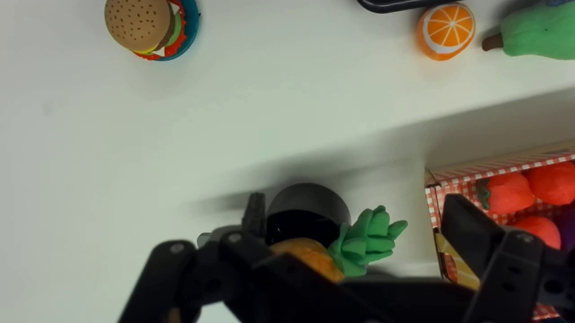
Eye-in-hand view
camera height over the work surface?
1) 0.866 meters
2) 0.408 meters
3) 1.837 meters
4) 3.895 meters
2
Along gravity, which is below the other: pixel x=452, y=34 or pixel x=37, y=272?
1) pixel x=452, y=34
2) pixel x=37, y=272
2
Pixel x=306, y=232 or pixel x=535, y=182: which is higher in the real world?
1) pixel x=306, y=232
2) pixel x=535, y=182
1
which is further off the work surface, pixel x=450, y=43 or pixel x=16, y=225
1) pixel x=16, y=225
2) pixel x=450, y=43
2
